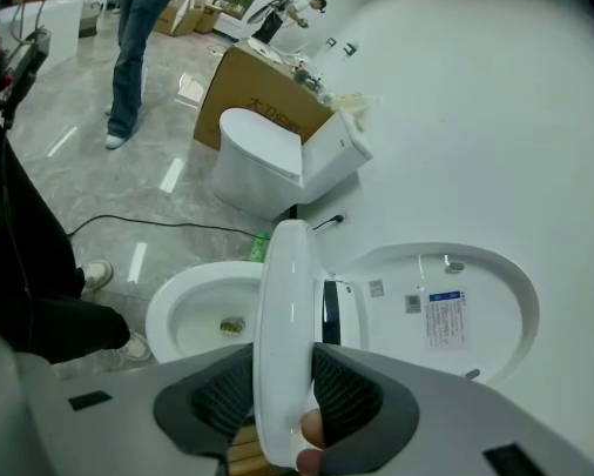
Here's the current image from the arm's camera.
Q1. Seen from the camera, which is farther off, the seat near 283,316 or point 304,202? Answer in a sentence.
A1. Out of the seat near 283,316 and point 304,202, the one further from the camera is point 304,202.

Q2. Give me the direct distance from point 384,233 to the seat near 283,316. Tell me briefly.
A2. Straight-line distance, point 384,233 to the seat near 283,316: 65.7 centimetres.

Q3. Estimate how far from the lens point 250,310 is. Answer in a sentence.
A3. From the viewpoint of this photo, point 250,310 is 60.8 centimetres away.

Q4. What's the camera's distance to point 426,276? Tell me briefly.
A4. The range from the camera to point 426,276 is 40.3 centimetres.

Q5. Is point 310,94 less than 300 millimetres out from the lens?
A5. No.

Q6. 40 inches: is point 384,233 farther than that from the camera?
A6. No.

